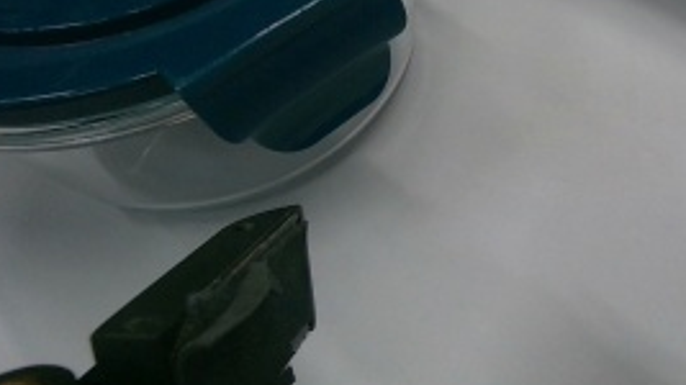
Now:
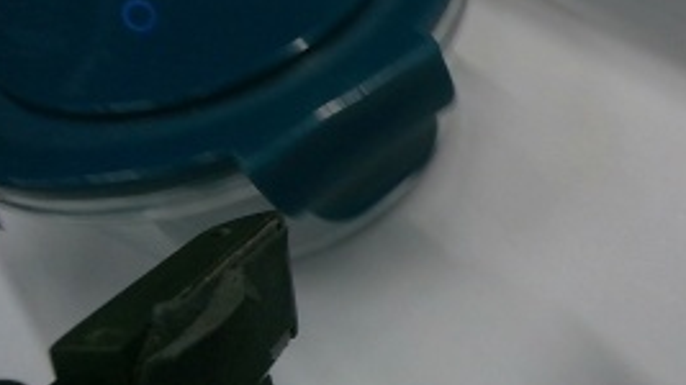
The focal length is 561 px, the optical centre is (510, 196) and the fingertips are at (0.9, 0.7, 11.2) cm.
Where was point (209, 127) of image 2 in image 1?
[141, 47]
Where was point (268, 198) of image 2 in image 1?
[207, 122]
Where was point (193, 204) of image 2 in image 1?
[128, 128]
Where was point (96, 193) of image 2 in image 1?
[28, 118]
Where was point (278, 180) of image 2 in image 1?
[216, 104]
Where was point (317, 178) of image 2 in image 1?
[257, 102]
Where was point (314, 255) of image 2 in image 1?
[270, 194]
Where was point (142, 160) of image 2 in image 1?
[75, 82]
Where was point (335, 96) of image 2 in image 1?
[276, 18]
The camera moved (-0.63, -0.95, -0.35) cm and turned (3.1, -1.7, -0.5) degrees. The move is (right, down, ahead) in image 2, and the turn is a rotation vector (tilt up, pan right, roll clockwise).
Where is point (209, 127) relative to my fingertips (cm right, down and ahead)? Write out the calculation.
Match in image 1: (141, 47)
Lens distortion: small
With the camera's turn undone = (141, 47) rotated by (-3.1, 1.7, 0.5) degrees = (170, 78)
Parallax in y = 78 - 127 = -49 px
Pixels from centre = 78 - 196 = -118 px
Depth = (focal length · move down - pixels from centre · move ahead) / parallax = (561 · (-0.95) - (-118) · (-0.35)) / (-49) = (-532.95 - 41.3) / (-49) = -574.25 / (-49) = 11.7 cm
Right of the camera = (x - centre x) · depth / focal length = (209 - 510) · 11.7 / 561 = -6.3 cm
Down from the camera = (y - centre y) · depth / focal length = (127 - 196) · 11.7 / 561 = -1.4 cm
From the fingertips = (right, down, depth) - fingertips = (-6.3, -1.4, 11.7) - (0.9, 0.7, 11.2) = (-7.2, -2.1, 0.5) cm
Would closing now pinch that exact spot? no
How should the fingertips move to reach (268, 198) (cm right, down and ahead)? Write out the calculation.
Match in image 1: (207, 122)
Lens distortion: small
With the camera's turn undone = (207, 122) rotated by (-3.1, 1.7, 0.5) degrees = (230, 151)
Parallax in y = 151 - 198 = -47 px
Pixels from centre = 151 - 196 = -45 px
Depth = (focal length · move down - pixels from centre · move ahead) / parallax = (561 · (-0.95) - (-45) · (-0.35)) / (-47) = (-532.95 - 15.75) / (-47) = -548.7 / (-47) = 11.7 cm
Right of the camera = (x - centre x) · depth / focal length = (268 - 510) · 11.7 / 561 = -5.0 cm
Down from the camera = (y - centre y) · depth / focal length = (198 - 196) · 11.7 / 561 = 0.0 cm
From the fingertips = (right, down, depth) - fingertips = (-5.0, 0.0, 11.7) - (0.9, 0.7, 11.2) = (-5.9, -0.7, 0.5) cm
Would closing now pinch that exact spot? no
